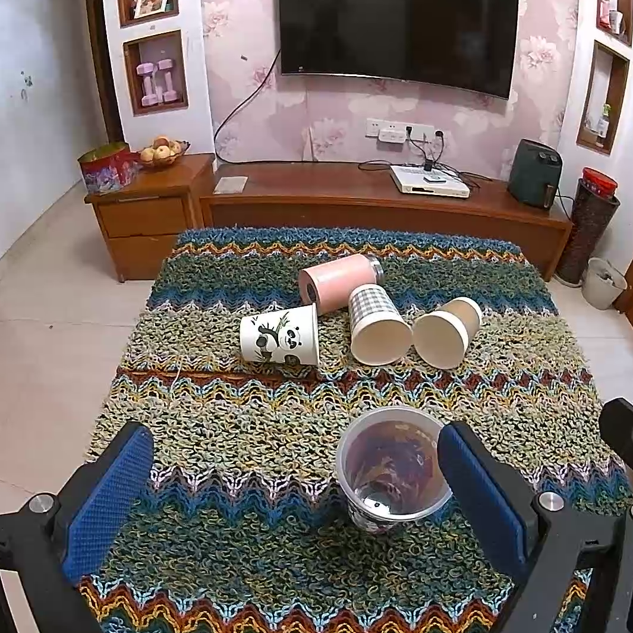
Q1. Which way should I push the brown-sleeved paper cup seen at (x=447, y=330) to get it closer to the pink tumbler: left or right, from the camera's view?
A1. left

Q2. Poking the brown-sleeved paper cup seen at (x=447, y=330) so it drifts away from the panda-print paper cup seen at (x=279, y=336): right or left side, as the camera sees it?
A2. left

